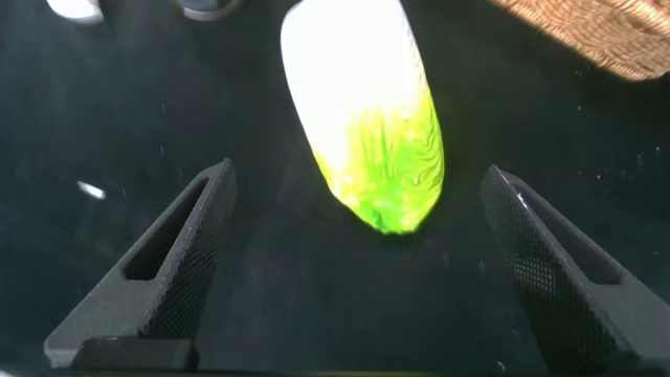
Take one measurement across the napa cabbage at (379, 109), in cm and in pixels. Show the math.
Actual span ≈ 8.0 cm
Edges: (305, 131), (430, 95)
Span in pixels = √((430 − 305)² + (131 − 95)²) = 130 px
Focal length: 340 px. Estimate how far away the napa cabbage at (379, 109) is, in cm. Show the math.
Distance from the camera = focal length × actual span / span in pixels = 340 × 8.0 / 130 = 20.9 cm
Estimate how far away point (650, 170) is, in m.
0.269
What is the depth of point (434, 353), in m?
0.294
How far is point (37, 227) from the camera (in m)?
0.272
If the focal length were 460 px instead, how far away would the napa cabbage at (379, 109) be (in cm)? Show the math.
Distance from the camera = focal length × actual span / span in pixels = 460 × 8.0 / 130 = 28.3 cm
